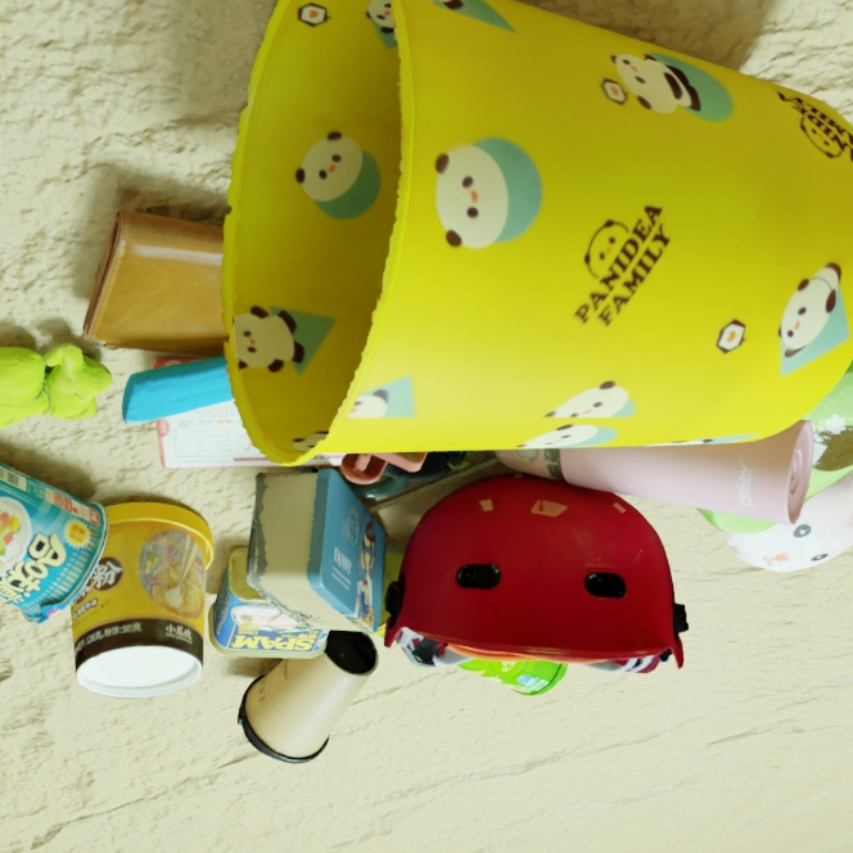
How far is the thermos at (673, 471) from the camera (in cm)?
76.0
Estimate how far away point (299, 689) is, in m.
1.032
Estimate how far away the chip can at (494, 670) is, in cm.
99.9
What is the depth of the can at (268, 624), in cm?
97.3
